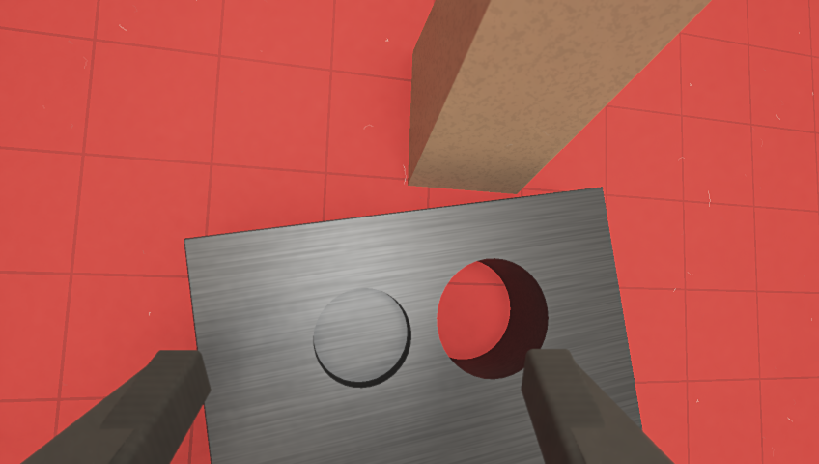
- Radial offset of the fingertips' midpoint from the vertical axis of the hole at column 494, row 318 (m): 0.051
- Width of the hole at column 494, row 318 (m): 0.043
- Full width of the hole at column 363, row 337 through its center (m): 0.033
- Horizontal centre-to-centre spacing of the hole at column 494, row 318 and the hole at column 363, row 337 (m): 0.047
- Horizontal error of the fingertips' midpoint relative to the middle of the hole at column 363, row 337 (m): 0.004
